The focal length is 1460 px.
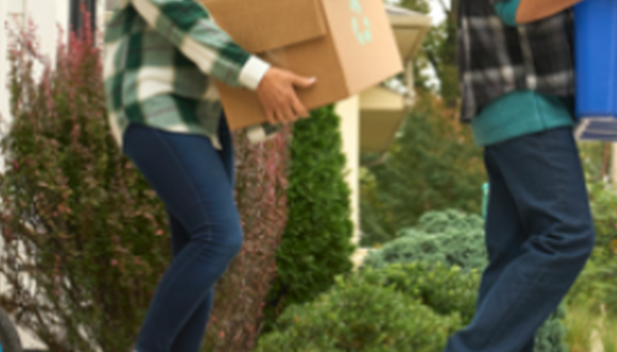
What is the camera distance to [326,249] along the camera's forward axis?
1008 centimetres

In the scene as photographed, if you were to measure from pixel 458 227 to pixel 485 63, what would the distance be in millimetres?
7046

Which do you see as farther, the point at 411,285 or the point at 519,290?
the point at 411,285

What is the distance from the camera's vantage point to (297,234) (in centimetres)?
998

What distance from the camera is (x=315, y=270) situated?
9.85 meters

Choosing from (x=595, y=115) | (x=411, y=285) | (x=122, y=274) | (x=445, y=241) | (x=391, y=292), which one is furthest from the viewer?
(x=445, y=241)

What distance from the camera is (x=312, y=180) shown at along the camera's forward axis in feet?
34.0

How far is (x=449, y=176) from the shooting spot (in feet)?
72.2

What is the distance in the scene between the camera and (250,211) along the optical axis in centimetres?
589

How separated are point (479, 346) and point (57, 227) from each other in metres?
2.39

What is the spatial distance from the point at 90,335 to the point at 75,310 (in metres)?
0.12

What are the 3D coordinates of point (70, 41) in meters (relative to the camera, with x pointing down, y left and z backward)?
(-0.55, 0.97, -6.01)

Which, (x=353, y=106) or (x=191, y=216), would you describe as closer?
(x=191, y=216)

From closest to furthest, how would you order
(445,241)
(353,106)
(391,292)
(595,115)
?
1. (595,115)
2. (391,292)
3. (445,241)
4. (353,106)

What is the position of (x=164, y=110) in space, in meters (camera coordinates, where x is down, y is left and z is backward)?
(-0.17, 0.37, -3.83)

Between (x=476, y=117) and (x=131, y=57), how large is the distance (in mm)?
933

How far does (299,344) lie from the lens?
6614 millimetres

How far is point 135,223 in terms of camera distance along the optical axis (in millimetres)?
5665

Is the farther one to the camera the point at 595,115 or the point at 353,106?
the point at 353,106

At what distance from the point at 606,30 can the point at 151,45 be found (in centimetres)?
120

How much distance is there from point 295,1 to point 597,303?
12.0 meters

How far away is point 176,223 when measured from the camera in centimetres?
402

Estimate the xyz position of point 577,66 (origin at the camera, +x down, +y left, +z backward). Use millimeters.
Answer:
(-286, -701, -3753)
